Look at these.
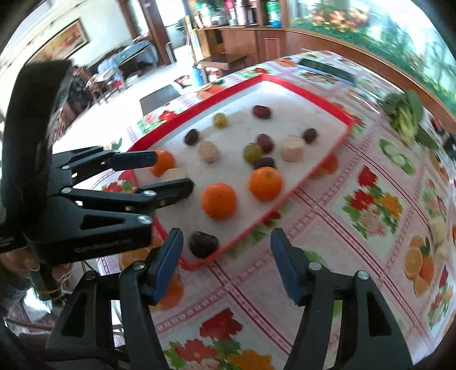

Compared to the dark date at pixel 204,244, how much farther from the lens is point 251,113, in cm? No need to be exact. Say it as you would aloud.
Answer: Eleven centimetres
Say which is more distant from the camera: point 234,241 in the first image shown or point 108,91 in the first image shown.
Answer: Point 108,91 in the first image shown
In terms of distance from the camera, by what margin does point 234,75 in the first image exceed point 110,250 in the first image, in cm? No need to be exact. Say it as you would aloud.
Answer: Twenty-six centimetres
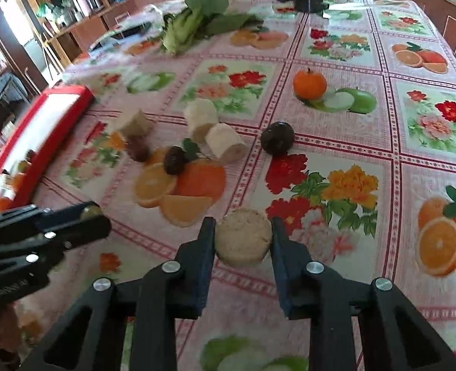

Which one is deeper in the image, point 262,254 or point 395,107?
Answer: Point 395,107
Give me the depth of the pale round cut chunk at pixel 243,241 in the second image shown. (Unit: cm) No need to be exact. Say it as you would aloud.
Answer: Eleven centimetres
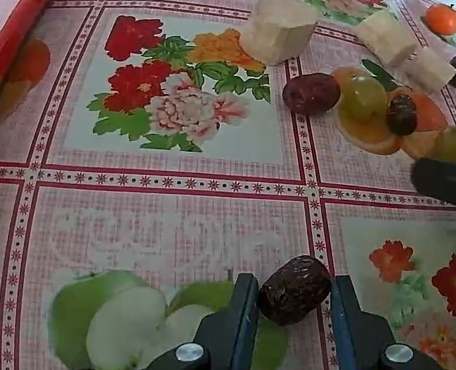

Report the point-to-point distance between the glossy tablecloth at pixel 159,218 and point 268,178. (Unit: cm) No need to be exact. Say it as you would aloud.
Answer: Five centimetres
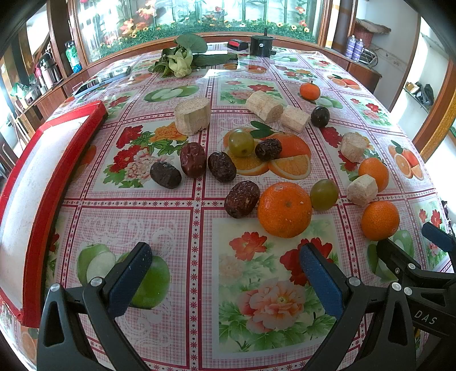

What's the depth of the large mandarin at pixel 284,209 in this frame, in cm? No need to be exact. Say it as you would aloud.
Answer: Ten centimetres
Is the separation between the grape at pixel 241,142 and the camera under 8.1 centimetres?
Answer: No
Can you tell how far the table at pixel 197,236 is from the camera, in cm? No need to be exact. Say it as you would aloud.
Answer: Twelve centimetres
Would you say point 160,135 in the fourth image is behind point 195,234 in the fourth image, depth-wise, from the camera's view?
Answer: Yes
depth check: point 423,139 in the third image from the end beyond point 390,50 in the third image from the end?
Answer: No
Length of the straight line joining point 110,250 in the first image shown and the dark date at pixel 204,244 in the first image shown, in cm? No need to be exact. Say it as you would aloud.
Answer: Nine centimetres
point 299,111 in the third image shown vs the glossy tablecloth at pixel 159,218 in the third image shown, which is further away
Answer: Point 299,111 in the third image shown
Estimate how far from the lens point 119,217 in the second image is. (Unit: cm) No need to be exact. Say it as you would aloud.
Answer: Nineteen centimetres
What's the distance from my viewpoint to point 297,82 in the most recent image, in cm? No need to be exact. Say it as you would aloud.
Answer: Twenty-six centimetres
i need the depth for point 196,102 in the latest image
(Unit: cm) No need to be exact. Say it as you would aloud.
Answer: Sixteen centimetres
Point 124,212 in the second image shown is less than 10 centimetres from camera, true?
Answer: No
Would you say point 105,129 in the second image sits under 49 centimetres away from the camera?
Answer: Yes
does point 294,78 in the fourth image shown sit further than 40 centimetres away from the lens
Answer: No
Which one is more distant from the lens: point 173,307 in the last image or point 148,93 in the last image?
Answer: Point 148,93 in the last image
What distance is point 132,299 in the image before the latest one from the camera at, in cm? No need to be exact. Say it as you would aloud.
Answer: Twelve centimetres
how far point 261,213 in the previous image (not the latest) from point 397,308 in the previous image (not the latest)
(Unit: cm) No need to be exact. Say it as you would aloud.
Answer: Seven centimetres
